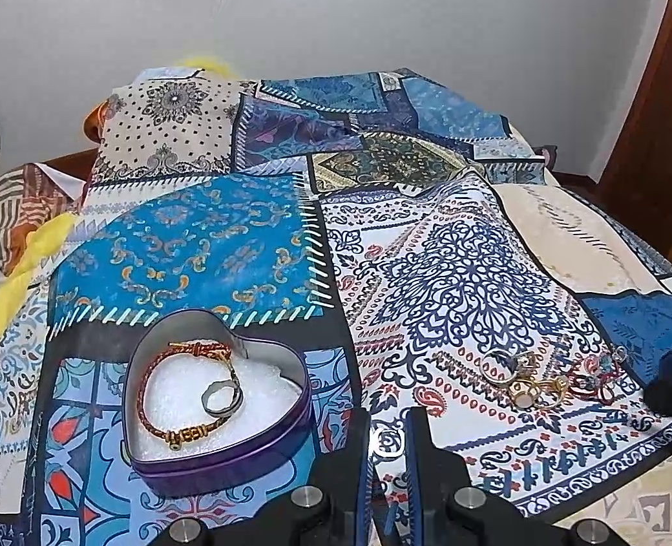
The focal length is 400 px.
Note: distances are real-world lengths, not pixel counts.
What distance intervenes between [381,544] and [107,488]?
0.144 metres

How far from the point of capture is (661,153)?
4.637 ft

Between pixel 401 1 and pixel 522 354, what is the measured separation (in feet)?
4.903

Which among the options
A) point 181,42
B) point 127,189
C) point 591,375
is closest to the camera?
point 591,375

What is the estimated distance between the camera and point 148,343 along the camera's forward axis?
0.203 meters

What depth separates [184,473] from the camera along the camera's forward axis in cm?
15.2

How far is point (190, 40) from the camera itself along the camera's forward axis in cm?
116.9

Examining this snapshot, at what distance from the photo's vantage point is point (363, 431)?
102 mm

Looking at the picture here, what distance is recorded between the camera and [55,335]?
23.0cm

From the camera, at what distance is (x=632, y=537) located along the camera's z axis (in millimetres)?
96

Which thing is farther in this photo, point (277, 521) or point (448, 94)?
point (448, 94)

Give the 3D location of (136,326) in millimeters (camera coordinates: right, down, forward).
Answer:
(-134, 31, 238)

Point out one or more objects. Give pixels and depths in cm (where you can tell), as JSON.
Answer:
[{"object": "loose jewelry", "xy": [538, 382], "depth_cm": 18.6}, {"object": "ring", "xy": [221, 399]}, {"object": "heart-shaped tin", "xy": [235, 466], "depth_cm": 16.3}, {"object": "braided bracelet", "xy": [156, 382]}, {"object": "bed", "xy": [615, 241], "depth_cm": 34.1}]

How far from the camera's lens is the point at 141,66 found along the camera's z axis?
1170mm

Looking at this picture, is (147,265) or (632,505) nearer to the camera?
(632,505)

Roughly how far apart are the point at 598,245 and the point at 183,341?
0.362 metres

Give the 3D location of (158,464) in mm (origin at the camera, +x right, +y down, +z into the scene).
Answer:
(-80, 79, 145)

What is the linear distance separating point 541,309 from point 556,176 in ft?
6.980
